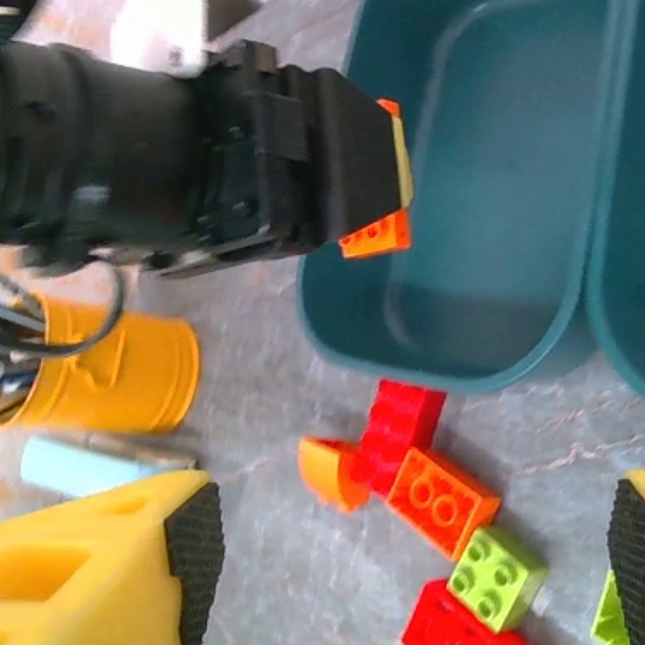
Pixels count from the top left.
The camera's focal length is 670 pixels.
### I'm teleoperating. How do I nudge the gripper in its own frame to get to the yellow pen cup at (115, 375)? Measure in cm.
20.1 cm left; 20.0 cm down; 29.7 cm forward.

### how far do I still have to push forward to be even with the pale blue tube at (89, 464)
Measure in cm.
Approx. 28.0 cm.

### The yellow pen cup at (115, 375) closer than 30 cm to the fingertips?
No.

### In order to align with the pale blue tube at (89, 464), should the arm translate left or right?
Left.

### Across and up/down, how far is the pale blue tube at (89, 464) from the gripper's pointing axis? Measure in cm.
22.4 cm left; 26.3 cm down.

